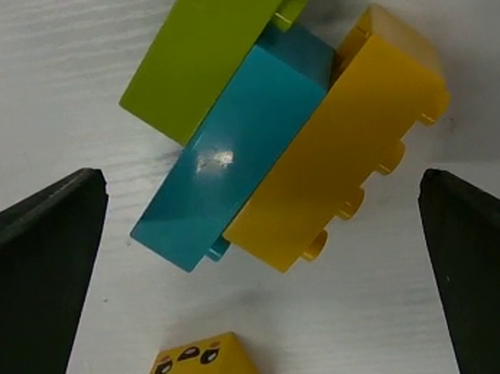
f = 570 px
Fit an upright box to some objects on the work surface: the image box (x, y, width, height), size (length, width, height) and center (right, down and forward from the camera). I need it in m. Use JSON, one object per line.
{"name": "blue toy block", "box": [130, 25, 204, 246], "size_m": [0.064, 0.022, 0.031], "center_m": [-0.003, -0.013, 0.148]}

